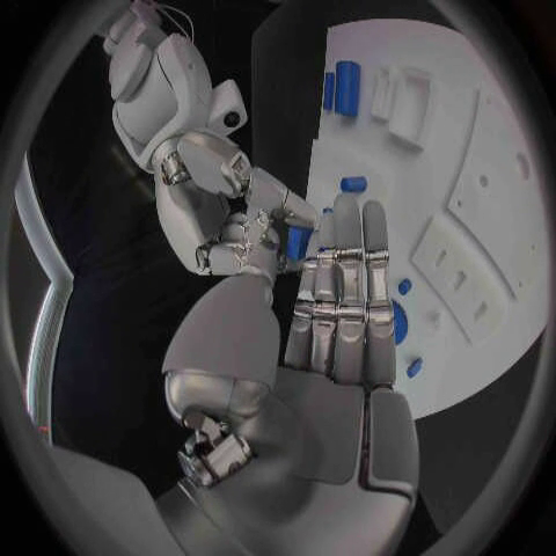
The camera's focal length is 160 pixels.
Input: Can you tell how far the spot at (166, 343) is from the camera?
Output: 24.1 in.
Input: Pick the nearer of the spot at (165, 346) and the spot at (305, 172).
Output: The spot at (305, 172).
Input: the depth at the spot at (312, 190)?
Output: 10.4 in.
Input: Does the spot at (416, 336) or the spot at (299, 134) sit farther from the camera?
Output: The spot at (299, 134).
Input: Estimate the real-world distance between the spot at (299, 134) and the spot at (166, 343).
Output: 32.4 in.
